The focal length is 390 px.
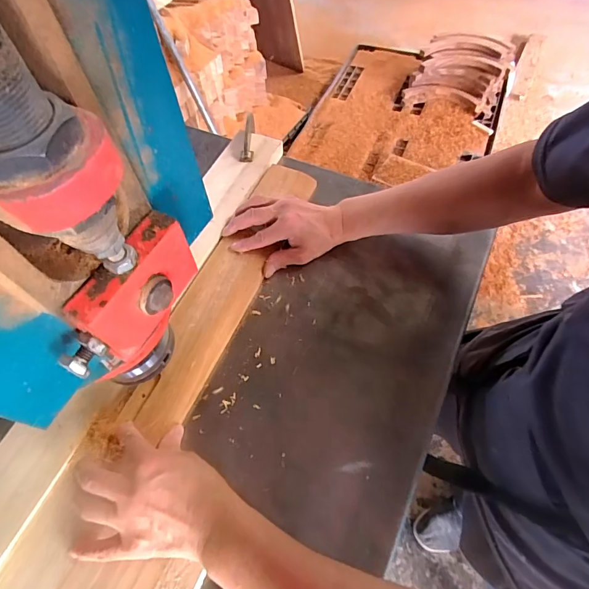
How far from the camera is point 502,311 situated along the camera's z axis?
59.58 inches

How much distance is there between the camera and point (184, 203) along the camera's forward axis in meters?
0.228

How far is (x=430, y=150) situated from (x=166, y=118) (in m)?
1.751

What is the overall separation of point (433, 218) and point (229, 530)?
404 mm

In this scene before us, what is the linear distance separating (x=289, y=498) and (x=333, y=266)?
0.949ft

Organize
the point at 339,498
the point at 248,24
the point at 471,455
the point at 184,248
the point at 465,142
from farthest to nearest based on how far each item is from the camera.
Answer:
the point at 465,142 > the point at 248,24 > the point at 471,455 > the point at 339,498 > the point at 184,248

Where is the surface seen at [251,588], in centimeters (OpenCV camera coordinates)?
(-3.4, 22.1, 30.4)

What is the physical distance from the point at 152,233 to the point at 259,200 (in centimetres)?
35.3

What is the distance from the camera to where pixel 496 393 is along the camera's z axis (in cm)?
43.6

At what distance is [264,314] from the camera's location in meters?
0.508

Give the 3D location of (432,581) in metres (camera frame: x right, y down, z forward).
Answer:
(0.371, 0.780, 1.136)

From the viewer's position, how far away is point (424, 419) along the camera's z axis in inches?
17.69

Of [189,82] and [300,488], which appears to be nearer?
[300,488]

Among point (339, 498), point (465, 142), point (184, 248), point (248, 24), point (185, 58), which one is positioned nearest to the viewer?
point (184, 248)

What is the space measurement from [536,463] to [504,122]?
2.143 m

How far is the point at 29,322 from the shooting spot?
0.159 metres

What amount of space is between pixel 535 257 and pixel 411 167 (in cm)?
61.4

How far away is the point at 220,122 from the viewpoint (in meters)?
1.587

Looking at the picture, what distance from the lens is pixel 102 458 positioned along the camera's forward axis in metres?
0.401

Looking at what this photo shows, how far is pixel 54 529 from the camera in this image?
380 millimetres

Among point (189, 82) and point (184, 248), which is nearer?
point (184, 248)

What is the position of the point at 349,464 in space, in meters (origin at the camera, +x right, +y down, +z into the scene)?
(0.056, 0.178, 0.424)

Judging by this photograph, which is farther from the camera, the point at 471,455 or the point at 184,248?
the point at 471,455
